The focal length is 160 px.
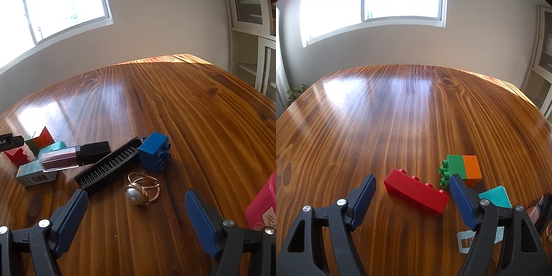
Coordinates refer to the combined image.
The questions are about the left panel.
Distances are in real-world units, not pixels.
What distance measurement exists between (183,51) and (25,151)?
4.116 ft

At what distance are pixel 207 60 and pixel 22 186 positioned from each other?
1445mm

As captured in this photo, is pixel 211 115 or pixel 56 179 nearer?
pixel 56 179

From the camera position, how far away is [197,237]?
0.11 metres

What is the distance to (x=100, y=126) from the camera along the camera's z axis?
0.883ft

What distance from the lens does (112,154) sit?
18.5 centimetres

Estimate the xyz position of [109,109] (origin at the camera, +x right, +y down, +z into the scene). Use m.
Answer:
(-0.056, -0.057, 0.311)

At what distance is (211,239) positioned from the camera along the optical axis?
6.2 centimetres

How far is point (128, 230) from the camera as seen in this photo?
127 millimetres

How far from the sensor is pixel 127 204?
149 millimetres

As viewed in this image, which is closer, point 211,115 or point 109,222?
point 109,222

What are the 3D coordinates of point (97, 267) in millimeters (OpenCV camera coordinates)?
(-35, 112, 100)

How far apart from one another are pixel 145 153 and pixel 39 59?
4.399ft

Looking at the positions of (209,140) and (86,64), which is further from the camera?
(86,64)

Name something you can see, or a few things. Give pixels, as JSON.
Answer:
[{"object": "pearl ring", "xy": [142, 192]}]

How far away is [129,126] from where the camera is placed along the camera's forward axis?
0.25m

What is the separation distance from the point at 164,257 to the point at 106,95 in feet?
1.15

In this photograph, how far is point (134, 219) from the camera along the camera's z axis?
13.5cm
